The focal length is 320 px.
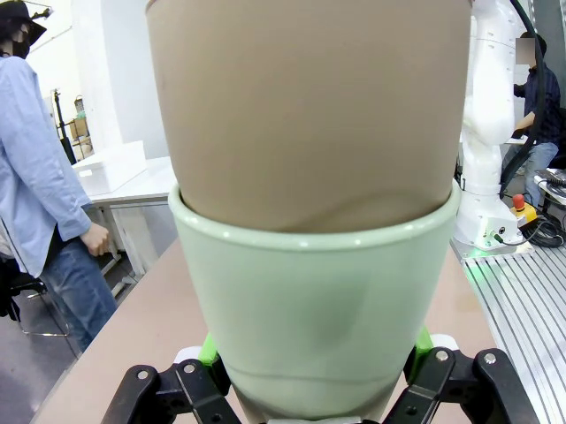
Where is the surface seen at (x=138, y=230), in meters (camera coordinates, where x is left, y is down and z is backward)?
(1.030, 0.091, -2.114)

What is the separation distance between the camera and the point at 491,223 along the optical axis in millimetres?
735

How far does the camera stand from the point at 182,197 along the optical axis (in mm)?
72

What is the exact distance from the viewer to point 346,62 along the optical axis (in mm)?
46

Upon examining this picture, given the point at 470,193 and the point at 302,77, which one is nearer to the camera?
the point at 302,77

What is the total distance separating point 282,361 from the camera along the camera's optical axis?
7.7 cm

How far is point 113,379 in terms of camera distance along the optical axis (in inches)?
14.28

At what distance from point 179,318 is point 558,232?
1.049 meters

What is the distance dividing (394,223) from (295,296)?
2.5 centimetres

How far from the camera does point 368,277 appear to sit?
0.202 feet

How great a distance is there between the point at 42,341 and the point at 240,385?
2.459 m

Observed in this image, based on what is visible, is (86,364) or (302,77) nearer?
(302,77)

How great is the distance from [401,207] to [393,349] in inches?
1.71

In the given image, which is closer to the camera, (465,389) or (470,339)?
(465,389)

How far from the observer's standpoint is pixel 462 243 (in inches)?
31.62

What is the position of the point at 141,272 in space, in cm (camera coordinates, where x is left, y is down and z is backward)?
(111.5, 43.2, -231.3)

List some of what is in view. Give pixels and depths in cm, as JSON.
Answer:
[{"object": "mint cup", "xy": [310, 309], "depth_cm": 6.5}, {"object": "tan cup", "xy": [310, 106], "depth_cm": 5.0}]

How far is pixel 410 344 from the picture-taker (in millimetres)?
86
